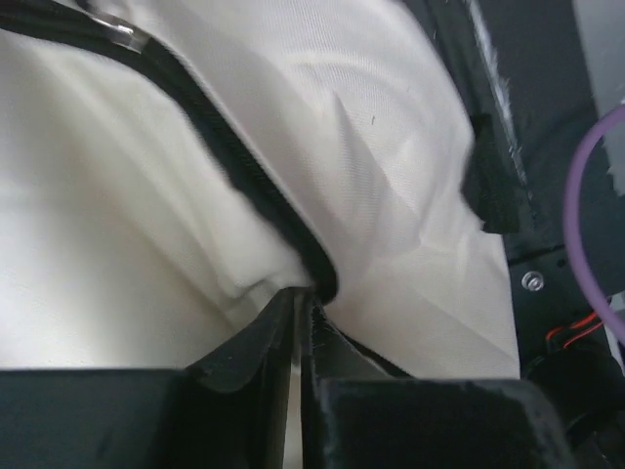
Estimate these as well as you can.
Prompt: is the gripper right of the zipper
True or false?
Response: true

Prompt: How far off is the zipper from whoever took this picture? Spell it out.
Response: fifteen centimetres

